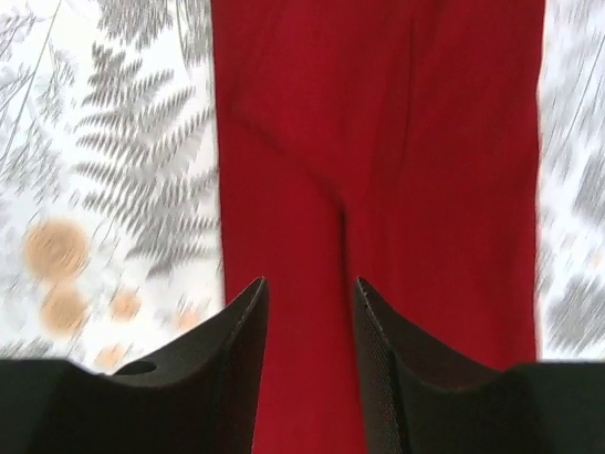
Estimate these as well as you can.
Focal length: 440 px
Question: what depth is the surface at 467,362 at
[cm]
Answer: 7.7

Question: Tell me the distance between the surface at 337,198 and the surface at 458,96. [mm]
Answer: 112

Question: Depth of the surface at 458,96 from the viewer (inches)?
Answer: 11.9

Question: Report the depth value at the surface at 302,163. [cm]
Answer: 29.2

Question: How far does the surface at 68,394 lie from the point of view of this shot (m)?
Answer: 0.036

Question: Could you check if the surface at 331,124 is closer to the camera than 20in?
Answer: yes

